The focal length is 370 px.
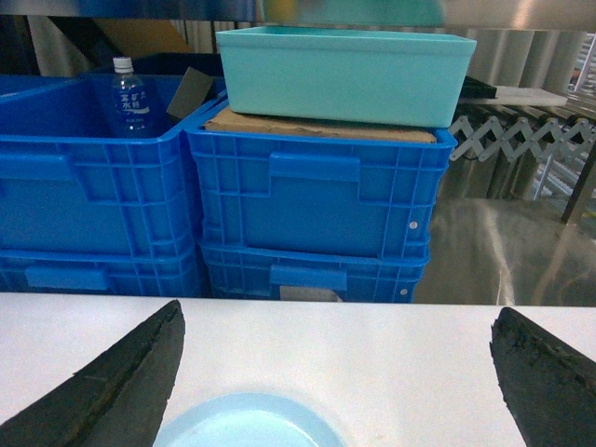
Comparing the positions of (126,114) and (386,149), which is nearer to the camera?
(386,149)

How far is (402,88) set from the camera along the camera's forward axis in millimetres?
456

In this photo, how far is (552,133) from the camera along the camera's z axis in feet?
4.17

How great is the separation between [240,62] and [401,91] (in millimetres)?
207

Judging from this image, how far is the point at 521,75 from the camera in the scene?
5.695 ft

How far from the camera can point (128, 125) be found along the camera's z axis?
2.361 ft

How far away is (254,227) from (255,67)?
0.20 metres

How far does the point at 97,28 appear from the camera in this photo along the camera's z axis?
1.15 metres

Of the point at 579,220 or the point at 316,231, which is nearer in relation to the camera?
the point at 316,231

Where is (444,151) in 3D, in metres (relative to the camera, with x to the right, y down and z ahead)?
(0.158, -0.091, 0.423)

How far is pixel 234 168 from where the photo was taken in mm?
450

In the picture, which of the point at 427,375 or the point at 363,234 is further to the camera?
the point at 363,234

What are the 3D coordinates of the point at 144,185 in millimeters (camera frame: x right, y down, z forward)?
(-183, -53, 427)

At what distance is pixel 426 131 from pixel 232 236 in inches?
11.27

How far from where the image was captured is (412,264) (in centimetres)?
49.3

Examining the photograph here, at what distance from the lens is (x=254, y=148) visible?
43.5cm

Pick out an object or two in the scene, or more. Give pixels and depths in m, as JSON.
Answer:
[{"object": "tray", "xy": [248, 425], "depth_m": 0.343}, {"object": "white table", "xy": [373, 355], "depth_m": 0.424}]

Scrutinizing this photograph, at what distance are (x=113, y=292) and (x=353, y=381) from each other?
338 mm
